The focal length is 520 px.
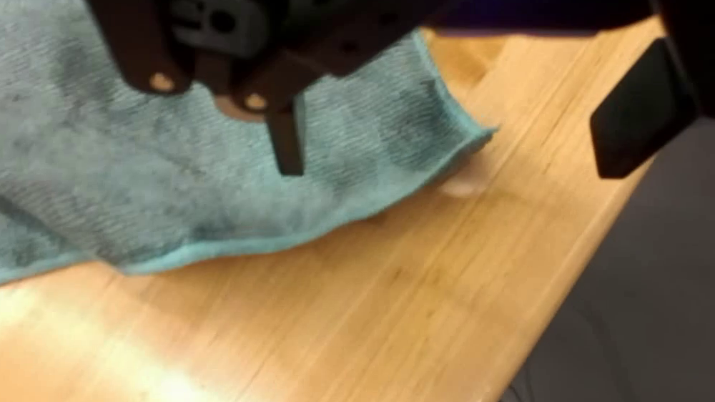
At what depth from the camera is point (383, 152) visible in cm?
20.1

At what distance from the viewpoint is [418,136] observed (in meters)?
0.202

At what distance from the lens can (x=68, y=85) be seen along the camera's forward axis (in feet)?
0.650

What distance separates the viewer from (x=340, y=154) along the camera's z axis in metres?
0.200

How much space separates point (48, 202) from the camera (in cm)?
18.3

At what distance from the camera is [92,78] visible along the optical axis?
7.85 inches

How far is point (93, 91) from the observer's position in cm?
19.9

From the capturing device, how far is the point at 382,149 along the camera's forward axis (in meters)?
0.201

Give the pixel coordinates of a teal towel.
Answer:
(53, 143)
